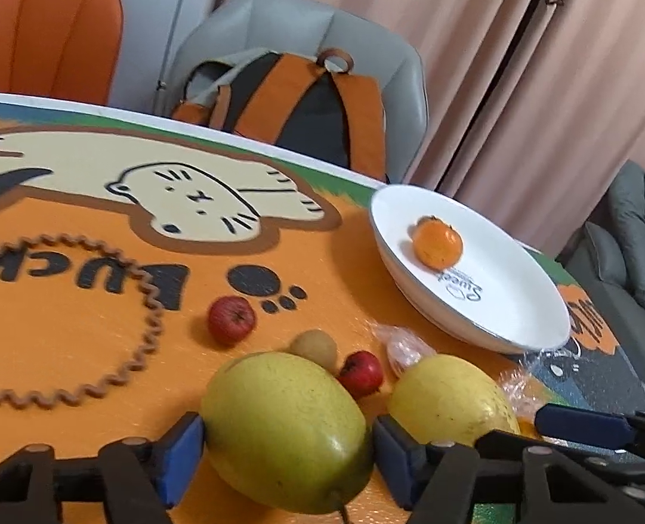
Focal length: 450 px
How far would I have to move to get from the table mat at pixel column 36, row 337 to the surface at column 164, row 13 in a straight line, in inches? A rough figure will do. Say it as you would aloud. thirty-six inches
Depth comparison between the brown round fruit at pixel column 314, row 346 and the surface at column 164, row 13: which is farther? the surface at column 164, row 13
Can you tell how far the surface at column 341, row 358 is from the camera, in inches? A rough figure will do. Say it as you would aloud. ten inches
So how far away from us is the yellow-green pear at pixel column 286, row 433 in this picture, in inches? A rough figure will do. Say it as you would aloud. five inches
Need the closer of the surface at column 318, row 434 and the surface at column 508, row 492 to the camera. the surface at column 508, row 492
